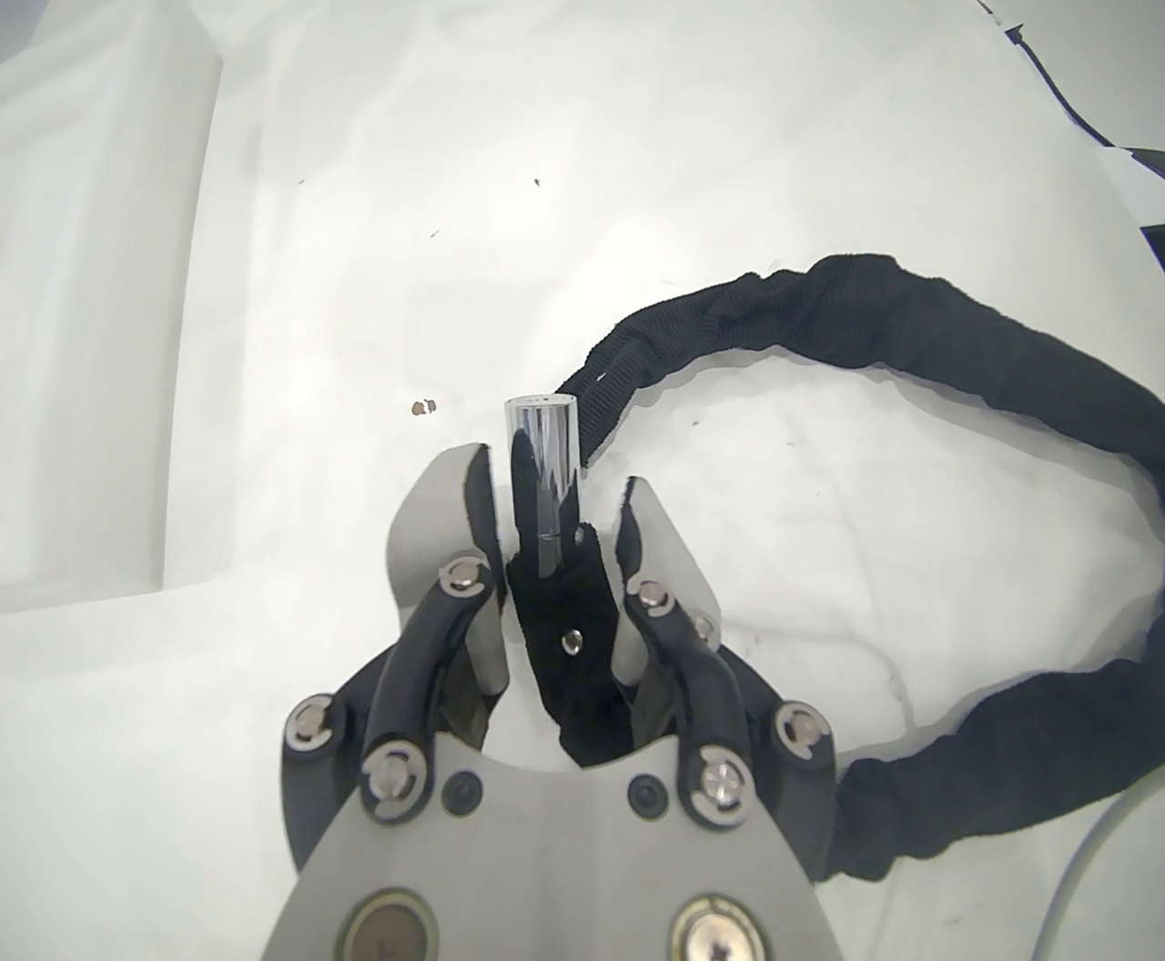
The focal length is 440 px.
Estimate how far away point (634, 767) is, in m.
0.06
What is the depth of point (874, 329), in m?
0.13
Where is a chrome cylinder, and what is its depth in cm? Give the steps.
Position in the image: (543, 421)
Edges: (540, 395), (555, 573)
Apparent size = sqrt((555 - 540)**2 + (573 - 395)**2) = 179 px
Physical size ~ 4.6 cm
Depth = focal length * physical size / apparent size = 440 * 4.6 / 179 = 11.3 cm
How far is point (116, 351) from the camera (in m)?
0.15
